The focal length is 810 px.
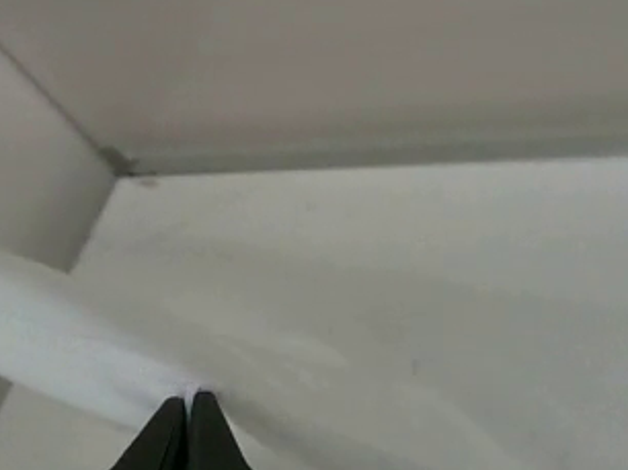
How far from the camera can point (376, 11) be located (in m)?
0.663

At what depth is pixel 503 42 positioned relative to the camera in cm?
65.0

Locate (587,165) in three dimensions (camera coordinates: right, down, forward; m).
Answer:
(0.217, -0.054, 0.682)

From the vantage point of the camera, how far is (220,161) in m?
0.907

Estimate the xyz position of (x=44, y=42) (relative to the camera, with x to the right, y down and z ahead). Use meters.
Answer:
(-0.288, -0.206, 0.853)

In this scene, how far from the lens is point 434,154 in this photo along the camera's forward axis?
0.764 meters

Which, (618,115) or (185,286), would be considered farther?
(185,286)

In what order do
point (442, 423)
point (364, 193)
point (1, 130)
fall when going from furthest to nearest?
point (1, 130) > point (364, 193) > point (442, 423)

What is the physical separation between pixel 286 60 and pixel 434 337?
28.5 cm

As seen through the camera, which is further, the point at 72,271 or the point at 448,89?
the point at 72,271

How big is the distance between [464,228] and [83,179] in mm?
541

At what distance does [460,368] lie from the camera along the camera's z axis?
2.042ft

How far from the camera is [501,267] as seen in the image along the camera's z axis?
661mm

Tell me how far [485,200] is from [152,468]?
629mm

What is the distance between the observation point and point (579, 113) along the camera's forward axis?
68.8cm

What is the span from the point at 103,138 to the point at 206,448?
0.926 m

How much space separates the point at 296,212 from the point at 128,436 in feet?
0.888

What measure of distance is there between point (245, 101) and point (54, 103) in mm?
281

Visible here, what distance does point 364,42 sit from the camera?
698mm

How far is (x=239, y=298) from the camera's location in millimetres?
771

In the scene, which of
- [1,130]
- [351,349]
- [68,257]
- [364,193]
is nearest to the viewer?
[351,349]

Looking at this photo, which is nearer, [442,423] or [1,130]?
[442,423]

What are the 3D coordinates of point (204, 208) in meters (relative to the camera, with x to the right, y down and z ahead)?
(-0.120, -0.028, 0.876)
